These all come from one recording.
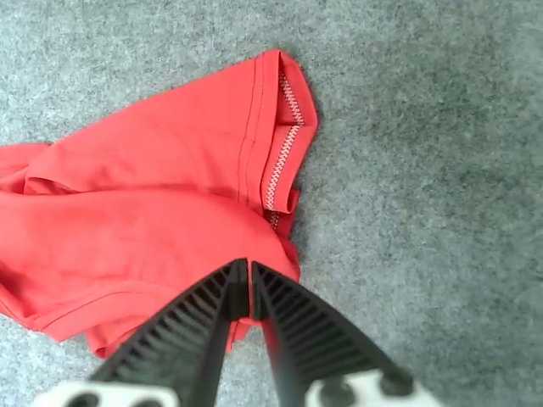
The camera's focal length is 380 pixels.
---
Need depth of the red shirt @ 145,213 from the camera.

It's roughly 9.4 inches from the lens.

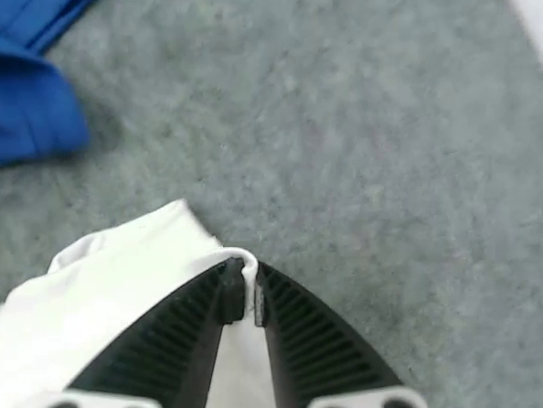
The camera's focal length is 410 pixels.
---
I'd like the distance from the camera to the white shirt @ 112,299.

Roughly 5.6 inches from the viewpoint.

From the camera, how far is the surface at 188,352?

Roughly 3.6 inches from the viewpoint.

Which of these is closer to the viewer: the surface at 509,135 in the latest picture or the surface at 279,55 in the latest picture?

Going with the surface at 279,55 in the latest picture.

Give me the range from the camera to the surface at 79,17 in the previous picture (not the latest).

Looks like 10.4 inches.

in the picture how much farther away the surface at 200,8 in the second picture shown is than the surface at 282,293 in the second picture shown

2.7 inches.

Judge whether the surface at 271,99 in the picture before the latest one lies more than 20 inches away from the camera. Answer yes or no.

no

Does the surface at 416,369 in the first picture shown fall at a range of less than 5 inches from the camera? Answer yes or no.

no

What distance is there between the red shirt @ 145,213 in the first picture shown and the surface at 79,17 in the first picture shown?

That's roughly 5.8 inches.

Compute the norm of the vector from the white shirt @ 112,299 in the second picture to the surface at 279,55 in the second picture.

Estimated: 5.1 inches.

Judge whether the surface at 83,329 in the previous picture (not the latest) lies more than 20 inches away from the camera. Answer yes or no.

no

